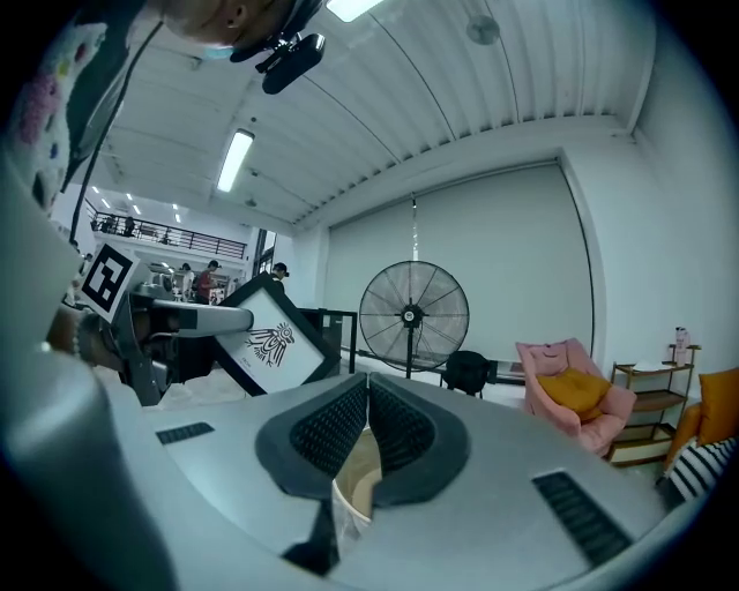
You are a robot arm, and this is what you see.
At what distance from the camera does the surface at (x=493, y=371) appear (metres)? Looks like 1.34 m.
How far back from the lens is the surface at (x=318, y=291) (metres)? Its depth is about 3.03 m.
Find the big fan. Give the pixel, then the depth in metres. (x=412, y=315), 1.20 m
